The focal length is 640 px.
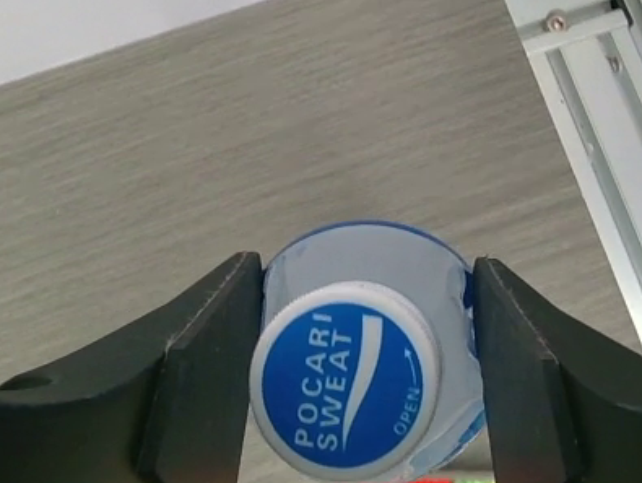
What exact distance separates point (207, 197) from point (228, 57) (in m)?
0.075

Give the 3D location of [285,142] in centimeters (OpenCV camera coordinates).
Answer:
(-1.8, -5.1, 32.4)

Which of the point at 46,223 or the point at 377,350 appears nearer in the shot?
the point at 377,350

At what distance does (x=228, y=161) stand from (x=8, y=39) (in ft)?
0.399

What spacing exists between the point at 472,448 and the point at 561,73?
19.4 centimetres

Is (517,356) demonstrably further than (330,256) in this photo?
No

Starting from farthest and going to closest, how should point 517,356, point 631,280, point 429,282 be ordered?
point 631,280, point 429,282, point 517,356

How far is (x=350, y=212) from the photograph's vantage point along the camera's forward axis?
315mm

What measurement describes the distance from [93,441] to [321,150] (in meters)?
0.265

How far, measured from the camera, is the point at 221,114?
0.330 m

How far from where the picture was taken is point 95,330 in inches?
12.66

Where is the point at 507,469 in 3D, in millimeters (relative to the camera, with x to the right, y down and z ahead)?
(33, 40, 113)

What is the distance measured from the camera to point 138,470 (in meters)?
0.077

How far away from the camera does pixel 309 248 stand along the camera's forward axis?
13.8 centimetres

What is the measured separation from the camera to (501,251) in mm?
304

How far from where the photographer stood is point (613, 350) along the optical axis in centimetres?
8.7

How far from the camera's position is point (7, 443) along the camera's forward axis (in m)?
0.052
